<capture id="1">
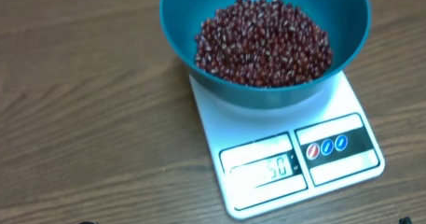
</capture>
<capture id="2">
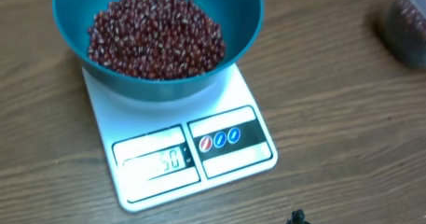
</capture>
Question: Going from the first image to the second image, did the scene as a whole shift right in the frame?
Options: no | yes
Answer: no

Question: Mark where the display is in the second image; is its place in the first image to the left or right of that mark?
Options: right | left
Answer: right

